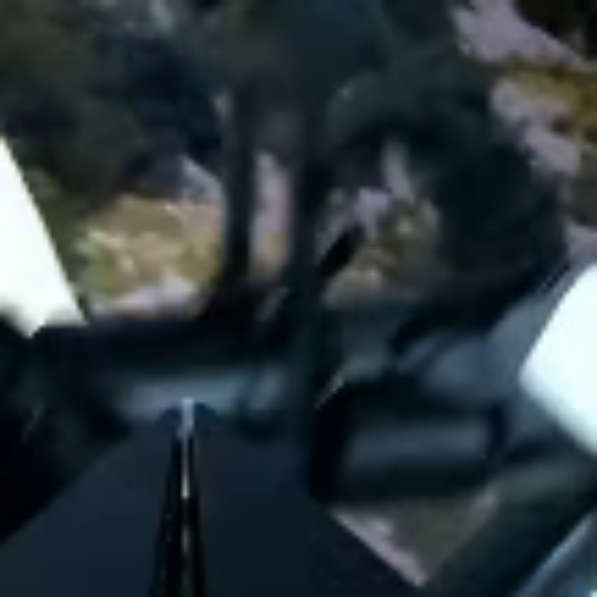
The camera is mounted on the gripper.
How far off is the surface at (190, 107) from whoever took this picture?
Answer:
About 659mm.
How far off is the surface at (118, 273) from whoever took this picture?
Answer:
About 616mm.
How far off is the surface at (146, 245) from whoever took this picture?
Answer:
About 629mm.
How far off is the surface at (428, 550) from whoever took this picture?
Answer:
About 729mm.
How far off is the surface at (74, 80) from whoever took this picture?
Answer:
About 618mm.
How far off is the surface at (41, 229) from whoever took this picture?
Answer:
About 589mm.
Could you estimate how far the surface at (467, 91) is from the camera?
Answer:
About 798mm.
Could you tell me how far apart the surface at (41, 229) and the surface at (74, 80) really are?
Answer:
About 78mm.
